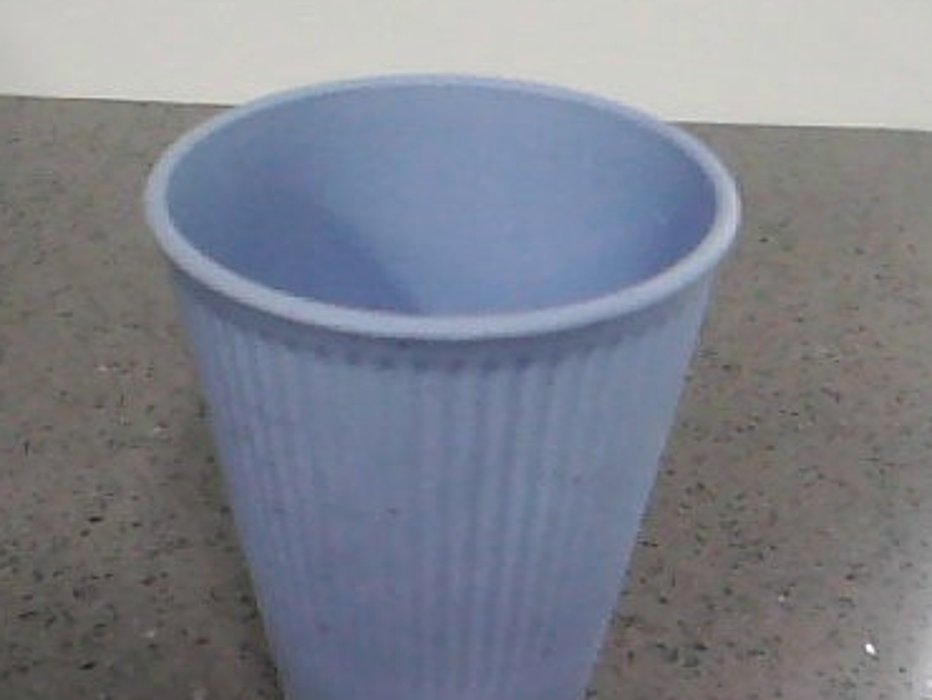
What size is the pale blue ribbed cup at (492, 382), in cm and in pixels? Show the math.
Actual span ≈ 10.8 cm
Edges: (406, 79), (582, 694)
Span in pixels = sqrt((582 - 406)^2 + (694 - 79)^2) = 640 px
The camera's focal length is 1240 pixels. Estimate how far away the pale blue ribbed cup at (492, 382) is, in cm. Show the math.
Depth = focal length * actual span / span in pixels = 1240 * 10.8 / 640 = 20.9 cm
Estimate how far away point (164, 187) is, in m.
0.174
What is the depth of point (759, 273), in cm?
38.3
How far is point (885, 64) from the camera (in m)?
0.457
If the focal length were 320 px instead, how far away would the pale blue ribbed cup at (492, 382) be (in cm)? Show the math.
Depth = focal length * actual span / span in pixels = 320 * 10.8 / 640 = 5.4 cm
